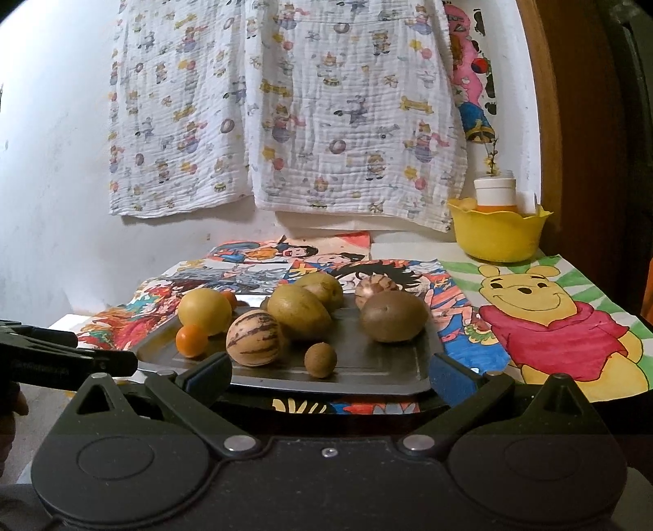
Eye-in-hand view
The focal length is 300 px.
As far as I can tell, point <472, 243> is 50.0 centimeters from the camera.
From where the picture was taken, point <272, 358> is about 25.3 centimeters away.
Seen from the camera, point <235, 505> lies at a depth of 3.8 centimeters.
The distance of point <272, 358> from point <459, 63> is about 69.1 centimeters.
Relative to point <480, 148>, point <116, 206> is further back by 18.5 centimeters.
The direct distance between point <116, 206> and point <480, 148> works out to 100.5 centimeters.
From where the picture was taken, point <459, 63> is about 50.5 centimeters away.
